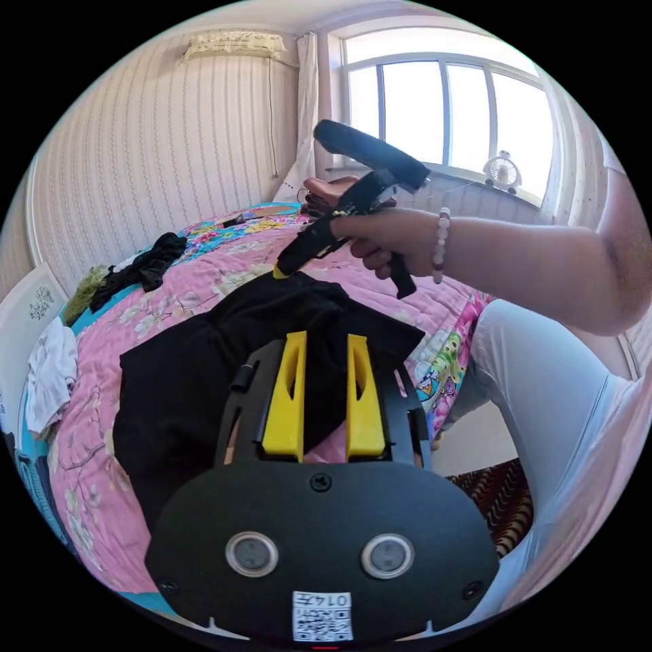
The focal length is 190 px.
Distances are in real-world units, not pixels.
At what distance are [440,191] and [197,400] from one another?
185.9 centimetres

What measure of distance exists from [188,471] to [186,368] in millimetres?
145

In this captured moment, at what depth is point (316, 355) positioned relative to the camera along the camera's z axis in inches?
9.97

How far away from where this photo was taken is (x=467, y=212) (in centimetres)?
106.6

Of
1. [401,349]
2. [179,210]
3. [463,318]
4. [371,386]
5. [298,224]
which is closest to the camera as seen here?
[371,386]

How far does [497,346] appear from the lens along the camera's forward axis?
0.29 meters

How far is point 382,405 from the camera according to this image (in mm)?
75

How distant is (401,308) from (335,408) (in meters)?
0.24

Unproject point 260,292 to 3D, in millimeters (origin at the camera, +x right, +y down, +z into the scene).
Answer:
(-131, -78, 350)

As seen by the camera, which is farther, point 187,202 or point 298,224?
point 187,202

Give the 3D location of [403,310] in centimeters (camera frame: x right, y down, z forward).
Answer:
(14.4, -4.3, 34.8)

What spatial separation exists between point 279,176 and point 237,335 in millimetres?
2298

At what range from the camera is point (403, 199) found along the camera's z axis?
53.60 inches

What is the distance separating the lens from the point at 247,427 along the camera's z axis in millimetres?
65

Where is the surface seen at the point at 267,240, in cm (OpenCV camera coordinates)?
(-24.0, -36.8, 68.4)

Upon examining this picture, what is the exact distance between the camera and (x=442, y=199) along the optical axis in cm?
114.3

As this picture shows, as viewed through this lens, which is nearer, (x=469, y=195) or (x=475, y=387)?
(x=475, y=387)

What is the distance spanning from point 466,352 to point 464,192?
1.47 metres

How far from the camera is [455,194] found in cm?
104.7

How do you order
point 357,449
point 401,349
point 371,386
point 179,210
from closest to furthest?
point 357,449 → point 371,386 → point 401,349 → point 179,210

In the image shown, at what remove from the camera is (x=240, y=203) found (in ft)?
5.25

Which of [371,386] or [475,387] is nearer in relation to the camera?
[371,386]

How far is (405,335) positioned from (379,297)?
0.411 ft
